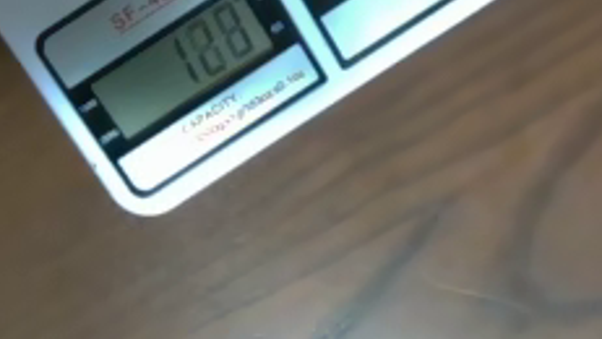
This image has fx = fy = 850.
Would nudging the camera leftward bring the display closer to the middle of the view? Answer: yes
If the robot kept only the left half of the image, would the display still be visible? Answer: yes
